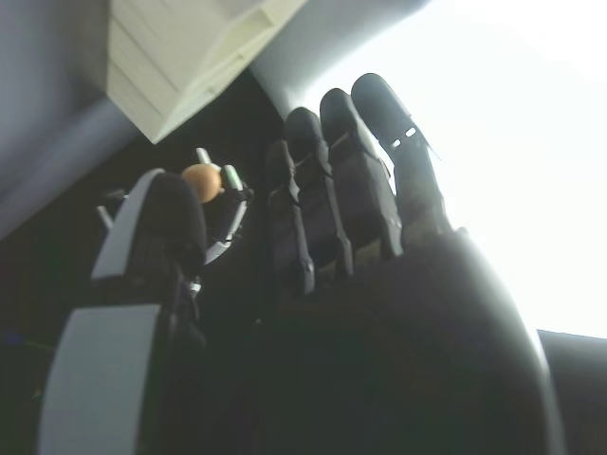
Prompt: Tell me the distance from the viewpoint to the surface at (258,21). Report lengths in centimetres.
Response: 30.2 centimetres

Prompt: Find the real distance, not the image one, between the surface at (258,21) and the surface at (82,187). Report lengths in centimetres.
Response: 68.5 centimetres

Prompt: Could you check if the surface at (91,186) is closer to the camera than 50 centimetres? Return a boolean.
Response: false

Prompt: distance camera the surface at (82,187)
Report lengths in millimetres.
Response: 744 millimetres

